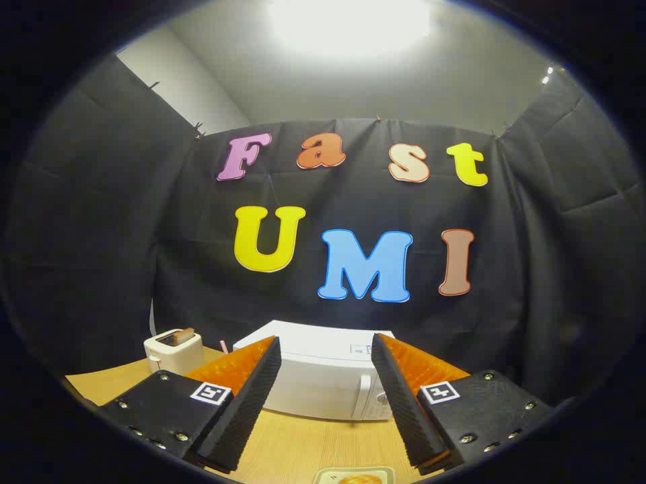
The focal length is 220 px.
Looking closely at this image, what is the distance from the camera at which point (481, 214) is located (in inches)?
28.66

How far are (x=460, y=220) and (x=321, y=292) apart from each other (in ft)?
2.051

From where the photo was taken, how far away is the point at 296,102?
1983mm

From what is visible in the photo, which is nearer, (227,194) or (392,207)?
(392,207)

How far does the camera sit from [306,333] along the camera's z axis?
584mm

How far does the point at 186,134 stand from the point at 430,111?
2.210m

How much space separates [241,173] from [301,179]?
1.009 ft

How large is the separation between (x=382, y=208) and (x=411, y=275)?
0.305 meters

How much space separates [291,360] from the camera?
403 millimetres

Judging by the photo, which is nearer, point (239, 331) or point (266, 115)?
point (239, 331)

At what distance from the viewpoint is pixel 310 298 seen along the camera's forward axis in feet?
2.555

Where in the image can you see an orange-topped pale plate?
(355,476)

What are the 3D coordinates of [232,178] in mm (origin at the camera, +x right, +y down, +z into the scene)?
(-434, -352, 956)

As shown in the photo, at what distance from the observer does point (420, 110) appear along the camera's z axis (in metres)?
1.731

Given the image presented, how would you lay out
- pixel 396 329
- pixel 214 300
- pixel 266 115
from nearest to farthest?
pixel 396 329 < pixel 214 300 < pixel 266 115

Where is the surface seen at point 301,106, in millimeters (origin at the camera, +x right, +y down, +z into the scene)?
(-259, -1761, 2037)

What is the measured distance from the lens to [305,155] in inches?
36.84

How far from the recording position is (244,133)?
3.442 feet
